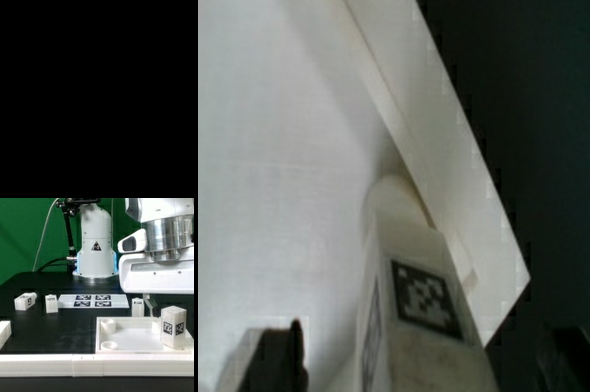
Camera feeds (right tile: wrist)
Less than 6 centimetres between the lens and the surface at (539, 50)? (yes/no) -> No
